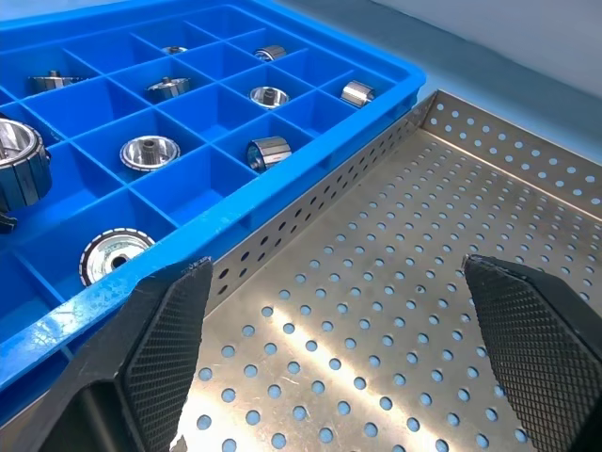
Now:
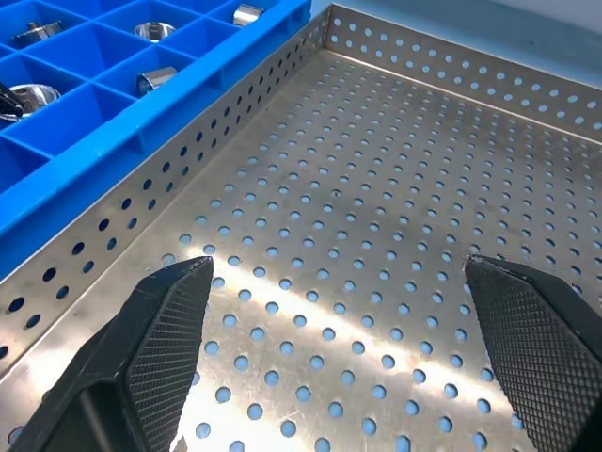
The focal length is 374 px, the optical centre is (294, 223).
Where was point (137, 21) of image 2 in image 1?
[255, 84]
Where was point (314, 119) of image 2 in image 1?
[405, 202]
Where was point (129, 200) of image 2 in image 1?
[227, 270]
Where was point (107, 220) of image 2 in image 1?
hidden
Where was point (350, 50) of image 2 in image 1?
[448, 134]
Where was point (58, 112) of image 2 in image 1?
[177, 171]
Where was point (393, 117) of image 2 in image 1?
[485, 213]
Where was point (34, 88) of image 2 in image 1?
[159, 140]
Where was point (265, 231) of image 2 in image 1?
[346, 318]
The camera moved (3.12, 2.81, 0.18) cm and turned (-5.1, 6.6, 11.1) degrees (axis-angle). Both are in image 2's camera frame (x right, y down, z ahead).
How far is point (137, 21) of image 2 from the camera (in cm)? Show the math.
In image 1: (255, 84)
Lens distortion: small
With the camera's turn undone = (255, 84) rotated by (5.1, -6.6, -11.1) degrees = (177, 56)
Shift in x = 177 - 137 = 40 px
Pixels from centre = 177 - 294 = -117 px
Depth = (focal length × move right - pixels from centre × move ahead) / shift = (374 × 3.12 - (-117) × 0.18) / 40 = (1166.88 - (-21.06)) / 40 = 1187.94 / 40 = 29.7 cm
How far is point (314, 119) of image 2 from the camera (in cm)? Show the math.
In image 1: (405, 202)
Lens distortion: small
With the camera's turn undone = (405, 202) rotated by (5.1, -6.6, -11.1) degrees = (352, 153)
Shift in x = 352 - 314 = 38 px
Pixels from centre = 352 - 294 = 58 px
Depth = (focal length × move right - pixels from centre × move ahead) / shift = (374 × 3.12 - 58 × 0.18) / 38 = (1166.88 - 10.44) / 38 = 1156.44 / 38 = 30.4 cm
